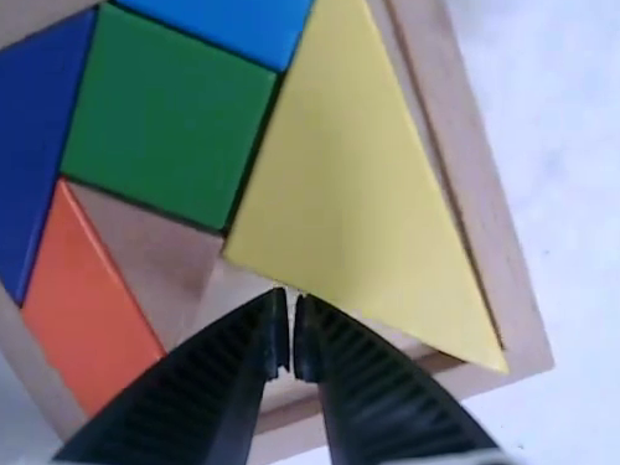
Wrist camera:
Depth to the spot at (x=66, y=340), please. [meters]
0.132 meters
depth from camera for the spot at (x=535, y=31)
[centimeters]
11.5 centimeters
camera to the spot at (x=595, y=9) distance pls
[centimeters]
11.3 centimeters
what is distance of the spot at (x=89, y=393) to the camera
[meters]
0.138 meters
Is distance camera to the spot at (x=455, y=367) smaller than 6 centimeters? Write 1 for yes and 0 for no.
0
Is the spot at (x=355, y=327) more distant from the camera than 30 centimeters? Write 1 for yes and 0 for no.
0
